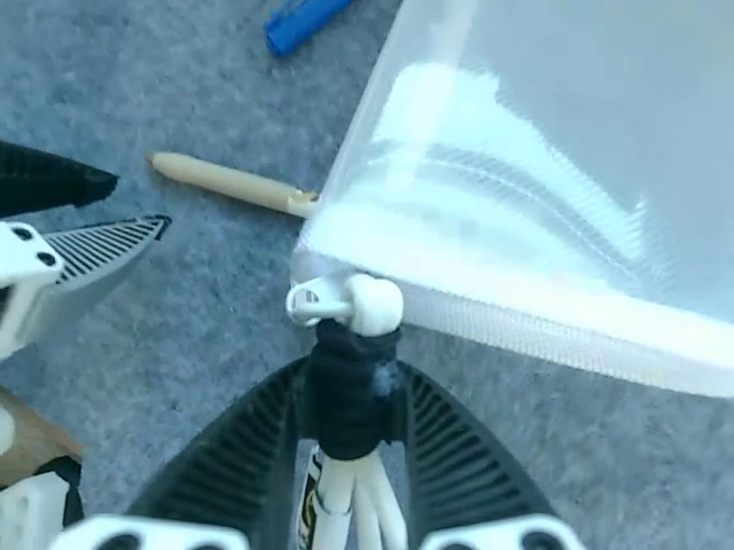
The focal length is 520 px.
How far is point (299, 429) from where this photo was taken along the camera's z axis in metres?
0.112

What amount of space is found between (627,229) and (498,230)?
51mm

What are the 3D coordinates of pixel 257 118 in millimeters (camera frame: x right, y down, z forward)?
(-54, -68, 225)

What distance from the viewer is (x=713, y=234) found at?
0.193 metres

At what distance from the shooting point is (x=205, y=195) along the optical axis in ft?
0.726

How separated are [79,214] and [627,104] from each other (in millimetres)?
234

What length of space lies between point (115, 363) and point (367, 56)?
0.166 m

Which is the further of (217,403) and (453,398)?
(217,403)

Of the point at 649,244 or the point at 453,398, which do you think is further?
the point at 649,244

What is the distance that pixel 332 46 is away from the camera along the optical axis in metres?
0.228

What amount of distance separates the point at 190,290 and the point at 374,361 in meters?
0.125

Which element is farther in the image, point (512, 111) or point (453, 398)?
point (512, 111)

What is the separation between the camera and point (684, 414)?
18.3cm

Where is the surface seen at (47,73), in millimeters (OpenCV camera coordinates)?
(-158, -96, 245)

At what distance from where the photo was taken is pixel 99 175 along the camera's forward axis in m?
0.208

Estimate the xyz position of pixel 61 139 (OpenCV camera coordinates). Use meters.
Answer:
(-0.146, -0.062, 0.236)

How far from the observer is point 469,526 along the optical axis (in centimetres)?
7.9

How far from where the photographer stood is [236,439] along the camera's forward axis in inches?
3.84

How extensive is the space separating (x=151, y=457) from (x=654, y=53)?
0.256 m

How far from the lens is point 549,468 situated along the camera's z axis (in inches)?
7.36

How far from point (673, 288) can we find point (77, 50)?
0.280m
